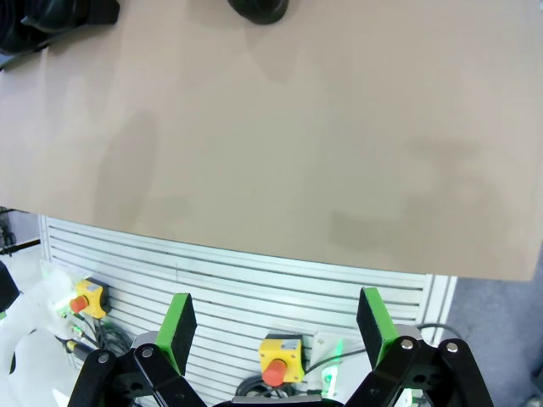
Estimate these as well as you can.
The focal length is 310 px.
what depth is point (26, 291) at
[A] 13 centimetres
[B] 36 centimetres
[C] 22 centimetres
[D] 59 centimetres
[D] 59 centimetres
What is the direct line distance between point (246, 144) and point (26, 291)?
[A] 70 centimetres
[B] 133 centimetres
[A] 70 centimetres
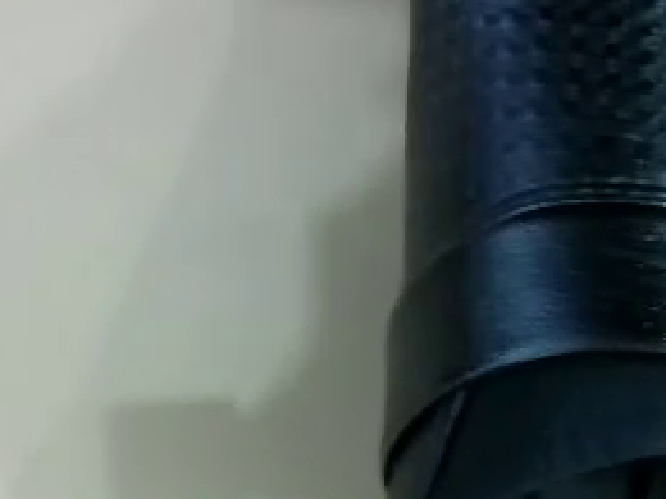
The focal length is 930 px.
what depth is point (613, 134) at
[A] 6 centimetres
[B] 14 centimetres
[C] 9 centimetres
[B] 14 centimetres
What is the direct line distance between point (598, 118) and point (42, 85)?
[A] 59 centimetres
[B] 12 centimetres
[C] 27 centimetres
[B] 12 centimetres
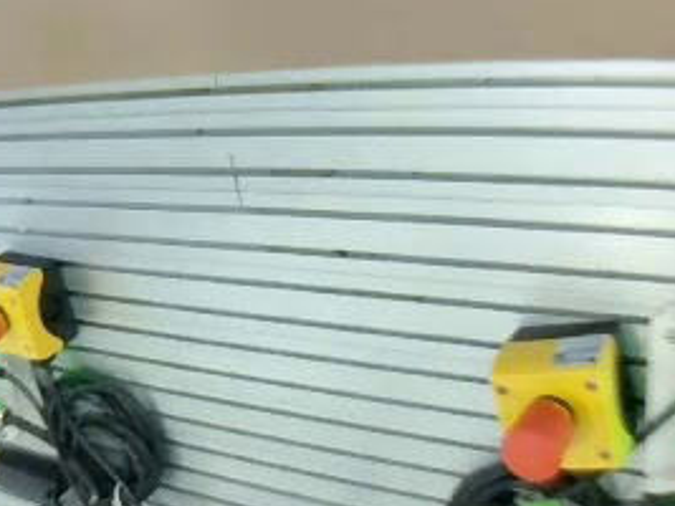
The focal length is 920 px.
what depth is point (228, 211) at
[A] 221 centimetres
[B] 100 centimetres
[C] 149 centimetres
[D] 68 centimetres
[D] 68 centimetres
What is the direct line distance between point (117, 441) and point (228, 211)?
[A] 58 centimetres
[B] 16 centimetres
[C] 112 centimetres
[D] 30 centimetres
[D] 30 centimetres
